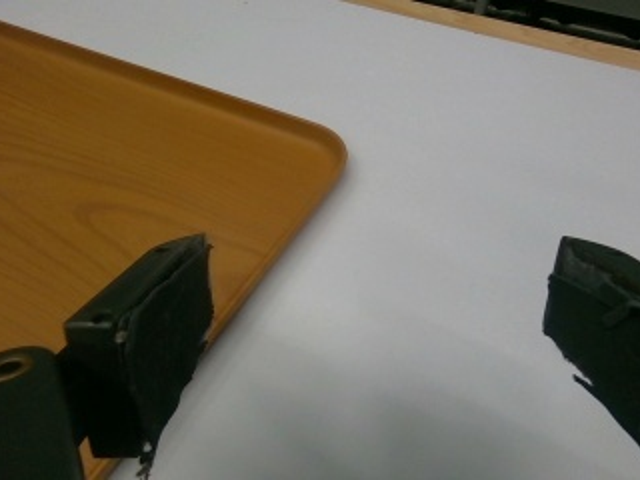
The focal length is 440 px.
I wonder if the surface at x=271, y=79 is further away from the camera than the surface at x=209, y=223. True or false?
=> true
Which is nearest the camera out of the surface at x=227, y=185 and the surface at x=401, y=109?
=> the surface at x=227, y=185
Please compute the straight-line distance between the brown tray at x=115, y=169 and the surface at x=551, y=365. Roughly is fine.
=> 26 cm
Estimate the distance from the camera to the surface at x=119, y=345. Roughly is fine.
=> 6 cm
Could you check if the surface at x=309, y=215 is closer to the camera than 50 cm? True or false?
=> true
Which is the more faraway one, the brown tray at x=115, y=169 or the surface at x=551, y=365?
=> the brown tray at x=115, y=169
